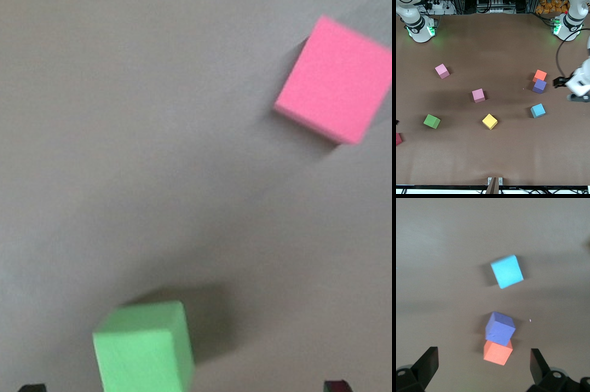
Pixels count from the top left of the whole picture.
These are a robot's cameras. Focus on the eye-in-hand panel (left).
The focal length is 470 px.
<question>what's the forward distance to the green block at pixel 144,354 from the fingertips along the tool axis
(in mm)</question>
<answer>170 mm</answer>
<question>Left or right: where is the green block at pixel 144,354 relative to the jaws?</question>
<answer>left</answer>
